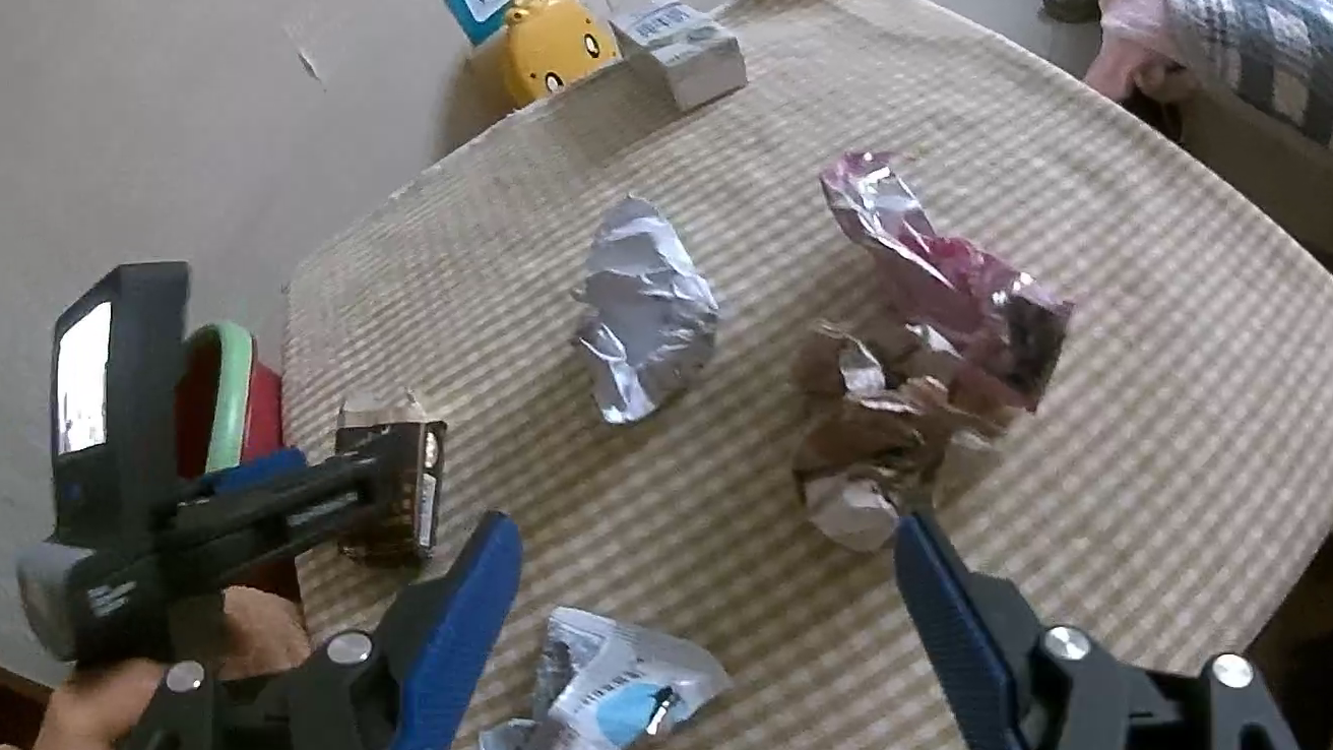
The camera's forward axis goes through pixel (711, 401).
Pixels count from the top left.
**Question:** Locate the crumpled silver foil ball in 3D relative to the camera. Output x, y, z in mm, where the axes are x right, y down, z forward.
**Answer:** (-24, -15, 241)

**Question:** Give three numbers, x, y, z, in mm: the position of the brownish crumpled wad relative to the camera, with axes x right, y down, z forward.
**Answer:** (48, 26, 186)

